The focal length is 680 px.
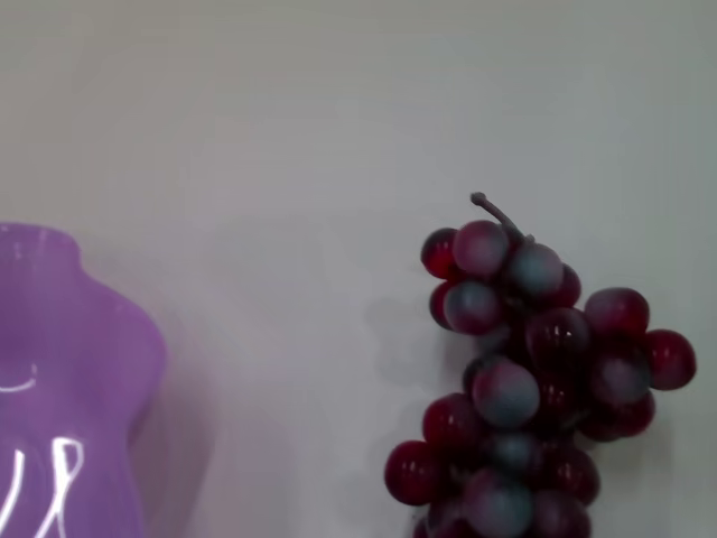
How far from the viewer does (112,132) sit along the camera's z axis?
40.4 centimetres

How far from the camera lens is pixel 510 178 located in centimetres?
34.2

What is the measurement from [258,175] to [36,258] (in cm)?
12.3

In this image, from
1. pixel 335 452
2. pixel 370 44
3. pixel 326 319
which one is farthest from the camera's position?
pixel 370 44

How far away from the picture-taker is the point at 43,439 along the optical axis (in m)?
0.282

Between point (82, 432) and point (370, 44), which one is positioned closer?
point (82, 432)

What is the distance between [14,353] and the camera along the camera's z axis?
11.79 inches

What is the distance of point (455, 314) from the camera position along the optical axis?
0.788 feet

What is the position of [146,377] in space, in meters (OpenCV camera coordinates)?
(-0.080, 0.039, 0.250)

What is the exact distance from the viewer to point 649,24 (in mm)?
397

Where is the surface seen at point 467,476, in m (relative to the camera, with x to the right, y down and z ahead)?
(0.033, 0.067, 0.223)

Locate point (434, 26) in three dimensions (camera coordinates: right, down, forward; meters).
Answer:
(0.042, -0.152, 0.425)

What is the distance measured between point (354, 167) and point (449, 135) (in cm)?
5.5

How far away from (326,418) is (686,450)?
136 mm

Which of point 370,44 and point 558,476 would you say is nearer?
point 558,476

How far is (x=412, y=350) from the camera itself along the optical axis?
0.951ft

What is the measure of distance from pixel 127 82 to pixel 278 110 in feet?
0.358

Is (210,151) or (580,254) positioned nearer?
(580,254)

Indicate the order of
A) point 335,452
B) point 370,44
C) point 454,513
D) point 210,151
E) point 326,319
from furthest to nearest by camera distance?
point 370,44, point 210,151, point 326,319, point 335,452, point 454,513

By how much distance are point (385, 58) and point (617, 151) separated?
0.151m

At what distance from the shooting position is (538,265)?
0.237 meters

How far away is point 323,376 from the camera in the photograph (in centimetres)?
28.7

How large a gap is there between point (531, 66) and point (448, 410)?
24.0cm
